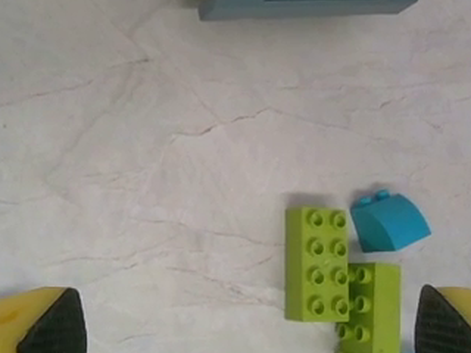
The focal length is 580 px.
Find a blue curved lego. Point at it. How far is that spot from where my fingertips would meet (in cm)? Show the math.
Where the fingertips would meet: pixel (251, 319), depth ≈ 9.3 cm
Blue curved lego: pixel (389, 221), depth ≈ 35.1 cm
Ahead = object depth - fingertip depth = 35.1 - 9.3 = 25.8 cm
Right of the fingertips ≈ 8.6 cm
Down from the fingertips ≈ 3.8 cm
Total distance = √(ahead² + right² + down²) = √(25.8² + 8.6² + 3.8²) = 27.5 cm
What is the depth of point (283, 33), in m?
0.384
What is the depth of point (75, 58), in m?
0.315
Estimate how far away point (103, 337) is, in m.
0.285
